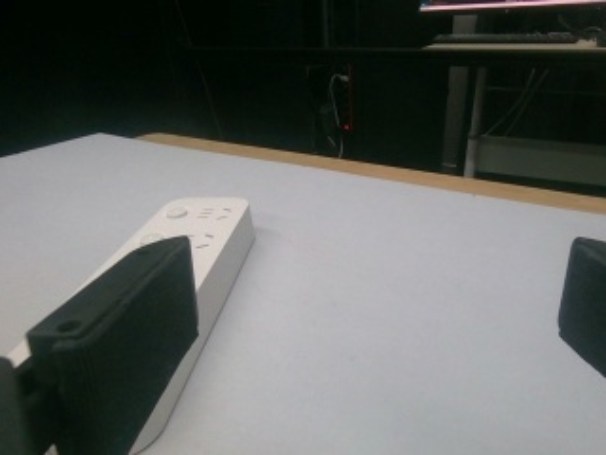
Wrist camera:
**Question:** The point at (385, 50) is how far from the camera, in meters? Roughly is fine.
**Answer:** about 1.1 m

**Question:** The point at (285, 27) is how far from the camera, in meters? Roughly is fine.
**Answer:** about 1.6 m

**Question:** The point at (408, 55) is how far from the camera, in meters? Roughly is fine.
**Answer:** about 1.1 m

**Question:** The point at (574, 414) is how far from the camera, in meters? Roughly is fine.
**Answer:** about 0.2 m

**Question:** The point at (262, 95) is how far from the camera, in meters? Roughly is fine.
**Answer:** about 1.6 m

